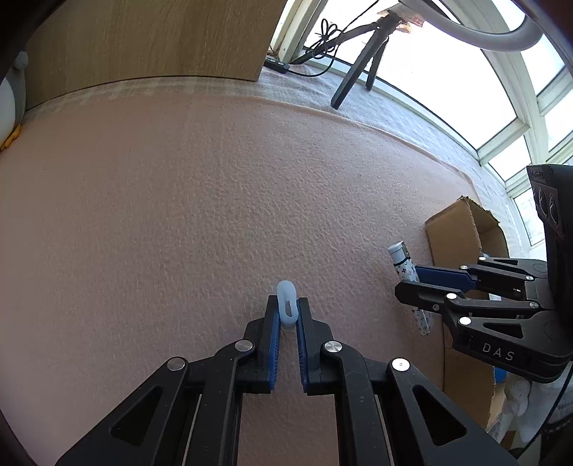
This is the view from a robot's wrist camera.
I want the one farther from the camera, the pink mat near 179,215 or the lighter near 399,253.
=> the lighter
How far does the camera sit from the small pale translucent cap near 287,291?
=> approximately 0.117m
How far is pixel 452,284 from me, looking through this camera?
=> approximately 0.142m
Compare pixel 475,267 with pixel 361,171: which one is closer to the camera?
=> pixel 475,267
Is it pixel 242,287 or pixel 429,160 that's closer to the camera?
=> pixel 242,287
